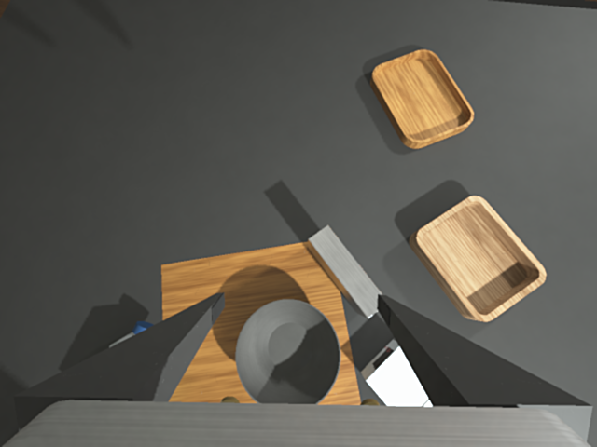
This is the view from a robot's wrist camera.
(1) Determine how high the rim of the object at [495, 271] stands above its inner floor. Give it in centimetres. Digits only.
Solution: 2.5
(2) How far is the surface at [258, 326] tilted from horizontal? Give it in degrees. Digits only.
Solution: 50
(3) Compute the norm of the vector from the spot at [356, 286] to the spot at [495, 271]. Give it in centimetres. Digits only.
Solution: 24.6
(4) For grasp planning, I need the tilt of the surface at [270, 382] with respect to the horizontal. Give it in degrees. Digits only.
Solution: 46
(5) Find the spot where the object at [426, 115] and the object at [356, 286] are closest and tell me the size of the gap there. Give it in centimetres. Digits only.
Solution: 22.9
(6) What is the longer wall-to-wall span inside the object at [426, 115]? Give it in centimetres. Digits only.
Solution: 17.3
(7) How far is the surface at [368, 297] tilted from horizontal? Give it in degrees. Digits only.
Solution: 0
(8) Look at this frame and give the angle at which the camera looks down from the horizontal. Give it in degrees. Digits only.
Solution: 76
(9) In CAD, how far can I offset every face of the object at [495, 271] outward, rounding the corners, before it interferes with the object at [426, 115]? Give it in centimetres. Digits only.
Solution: 12.0
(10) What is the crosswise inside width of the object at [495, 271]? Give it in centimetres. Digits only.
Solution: 11.6
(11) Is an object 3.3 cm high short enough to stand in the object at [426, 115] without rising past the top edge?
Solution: No.
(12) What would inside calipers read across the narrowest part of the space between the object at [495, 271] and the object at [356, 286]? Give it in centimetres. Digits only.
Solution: 10.1
